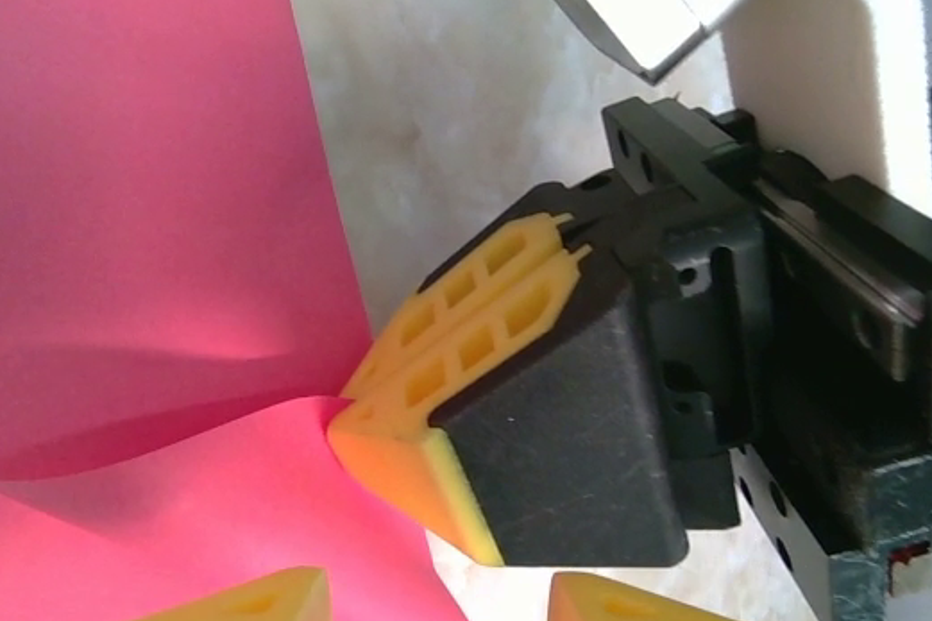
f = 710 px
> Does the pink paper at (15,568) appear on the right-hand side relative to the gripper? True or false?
False.
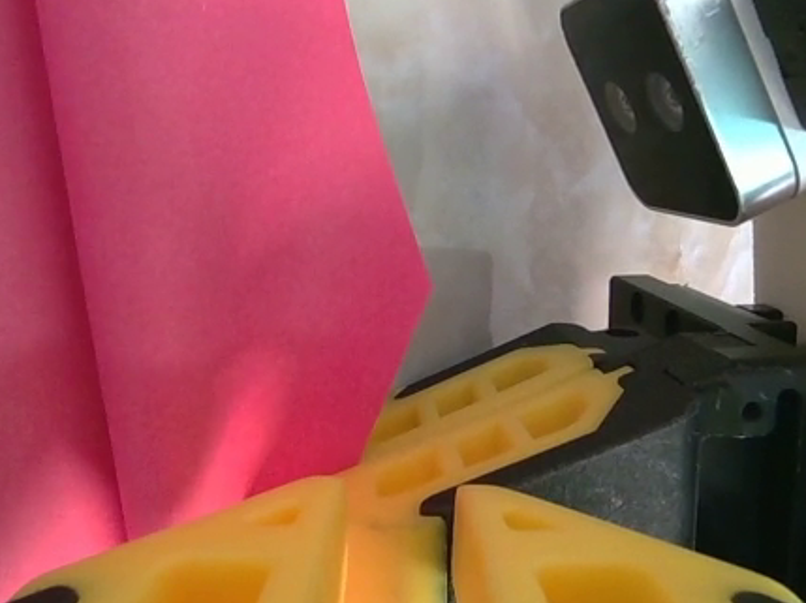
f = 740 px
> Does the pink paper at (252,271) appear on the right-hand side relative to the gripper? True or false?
False.
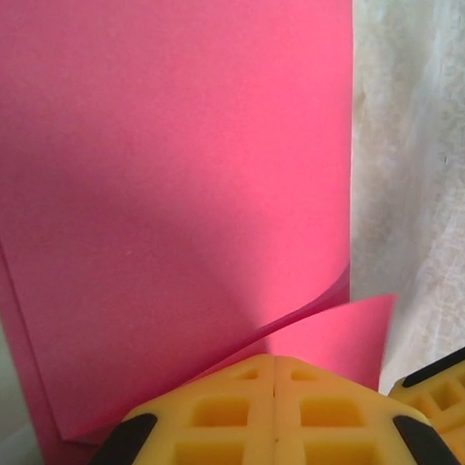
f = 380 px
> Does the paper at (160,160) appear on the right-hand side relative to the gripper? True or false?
False.
